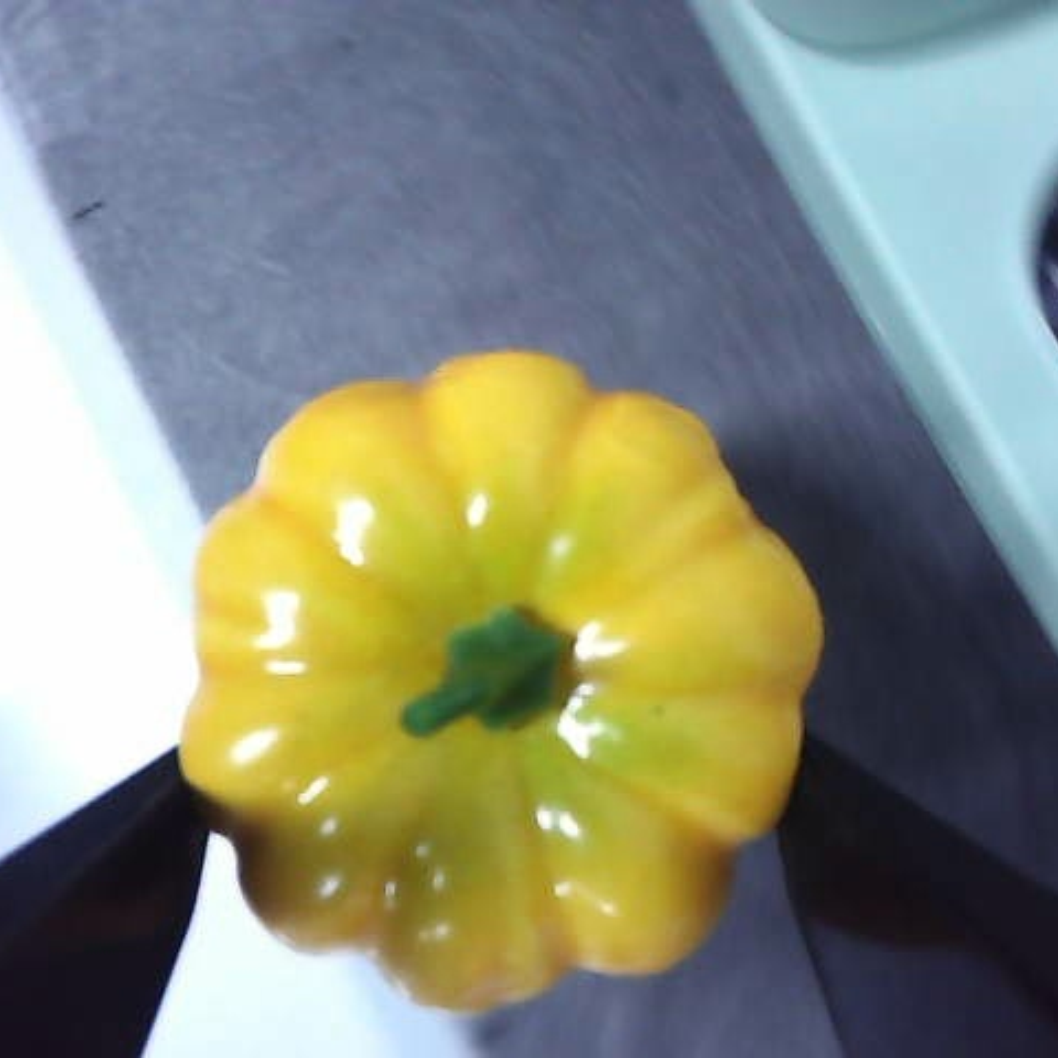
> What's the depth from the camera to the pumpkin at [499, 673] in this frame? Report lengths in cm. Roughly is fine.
10 cm
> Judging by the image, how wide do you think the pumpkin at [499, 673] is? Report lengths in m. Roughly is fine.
0.07 m
